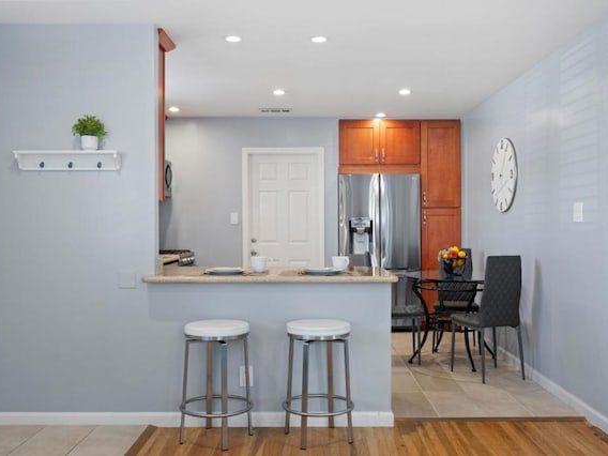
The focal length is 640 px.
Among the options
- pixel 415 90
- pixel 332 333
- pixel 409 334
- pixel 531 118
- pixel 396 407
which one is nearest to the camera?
pixel 332 333

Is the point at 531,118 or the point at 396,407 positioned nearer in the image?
the point at 396,407

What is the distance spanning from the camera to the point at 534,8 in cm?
344

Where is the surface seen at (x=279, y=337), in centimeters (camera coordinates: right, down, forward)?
(-14, 64, 372)

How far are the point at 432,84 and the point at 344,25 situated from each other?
1.80 metres

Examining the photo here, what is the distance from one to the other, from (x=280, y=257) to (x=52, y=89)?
140 inches

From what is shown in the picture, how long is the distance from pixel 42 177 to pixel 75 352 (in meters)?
1.04

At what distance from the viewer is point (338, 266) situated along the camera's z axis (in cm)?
388

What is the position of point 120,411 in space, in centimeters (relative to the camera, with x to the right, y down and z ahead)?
(-107, 107, 374)

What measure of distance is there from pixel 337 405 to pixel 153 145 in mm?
1853

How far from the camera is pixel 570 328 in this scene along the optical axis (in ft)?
13.3

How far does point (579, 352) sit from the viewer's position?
3.90 meters

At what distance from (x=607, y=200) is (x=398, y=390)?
1.89 meters

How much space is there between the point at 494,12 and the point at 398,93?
7.29ft

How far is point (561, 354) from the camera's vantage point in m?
4.19

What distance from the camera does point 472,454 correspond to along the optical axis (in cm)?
324

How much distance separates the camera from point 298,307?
12.2ft

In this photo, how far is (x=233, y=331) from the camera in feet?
11.0

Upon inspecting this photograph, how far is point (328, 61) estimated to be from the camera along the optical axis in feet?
15.0

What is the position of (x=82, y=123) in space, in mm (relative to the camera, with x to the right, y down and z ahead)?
(-1256, -594, 3654)

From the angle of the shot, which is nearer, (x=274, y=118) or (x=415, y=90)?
(x=415, y=90)

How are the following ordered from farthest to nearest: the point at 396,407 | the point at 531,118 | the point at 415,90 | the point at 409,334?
the point at 409,334 > the point at 415,90 > the point at 531,118 > the point at 396,407
